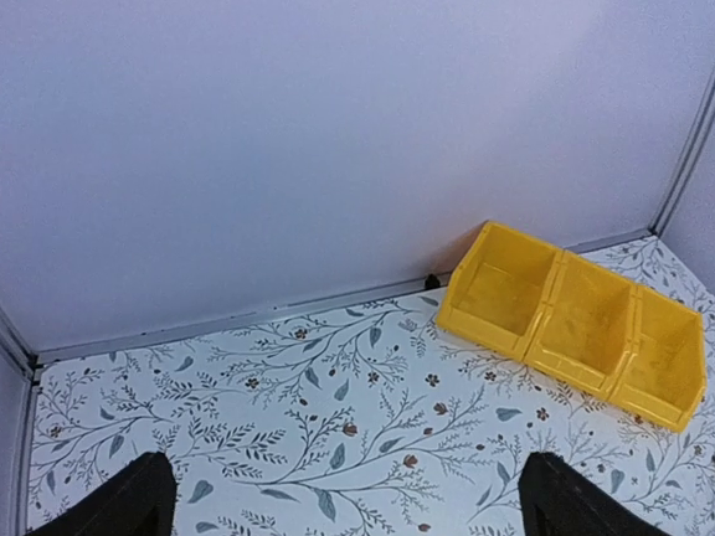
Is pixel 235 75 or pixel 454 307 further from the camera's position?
pixel 454 307

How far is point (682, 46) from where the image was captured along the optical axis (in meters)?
0.47

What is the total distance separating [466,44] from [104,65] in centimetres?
36.3

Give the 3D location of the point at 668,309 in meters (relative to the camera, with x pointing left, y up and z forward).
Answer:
(-0.444, -0.059, 0.492)

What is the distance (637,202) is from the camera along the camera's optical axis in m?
0.70

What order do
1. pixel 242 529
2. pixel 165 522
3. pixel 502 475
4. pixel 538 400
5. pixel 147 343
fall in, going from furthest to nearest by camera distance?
pixel 147 343, pixel 538 400, pixel 502 475, pixel 242 529, pixel 165 522

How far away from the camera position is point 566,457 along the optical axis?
0.41 metres

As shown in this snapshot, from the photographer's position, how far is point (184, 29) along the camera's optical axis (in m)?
0.31

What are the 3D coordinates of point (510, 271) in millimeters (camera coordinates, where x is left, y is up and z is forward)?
(-232, -5, 614)

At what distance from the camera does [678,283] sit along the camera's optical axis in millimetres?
628

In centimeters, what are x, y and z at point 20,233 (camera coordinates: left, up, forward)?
(38.2, 3.9, 37.4)

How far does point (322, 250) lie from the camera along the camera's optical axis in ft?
1.77

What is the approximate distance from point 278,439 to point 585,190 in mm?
591

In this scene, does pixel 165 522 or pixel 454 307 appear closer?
pixel 165 522

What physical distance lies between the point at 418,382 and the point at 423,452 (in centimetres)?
9.0

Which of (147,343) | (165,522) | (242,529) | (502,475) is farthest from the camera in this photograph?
(147,343)

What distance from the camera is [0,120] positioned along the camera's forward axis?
29.1cm

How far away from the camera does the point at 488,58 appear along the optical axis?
421mm

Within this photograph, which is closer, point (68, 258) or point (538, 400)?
point (68, 258)

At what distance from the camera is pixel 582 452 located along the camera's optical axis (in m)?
0.41

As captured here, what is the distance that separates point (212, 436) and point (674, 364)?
621 millimetres

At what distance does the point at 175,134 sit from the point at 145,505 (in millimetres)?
375

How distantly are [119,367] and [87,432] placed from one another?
9.7cm
